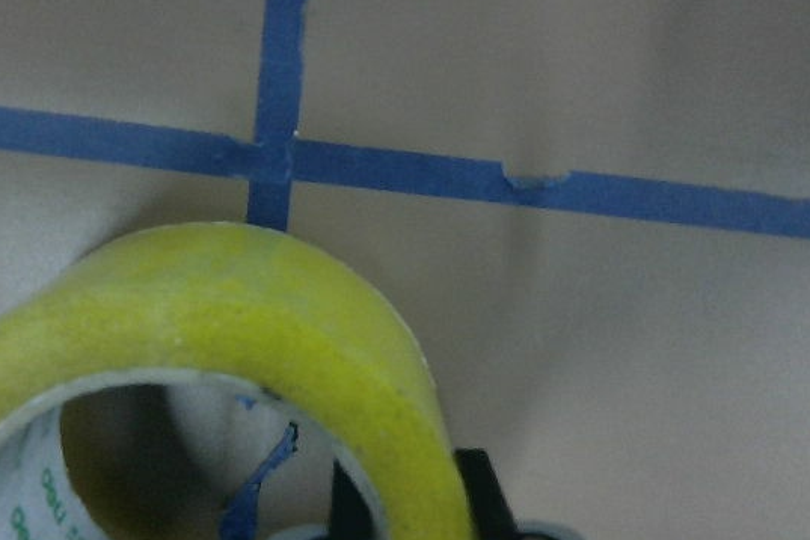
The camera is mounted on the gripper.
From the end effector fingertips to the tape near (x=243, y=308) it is 2.9 inches.
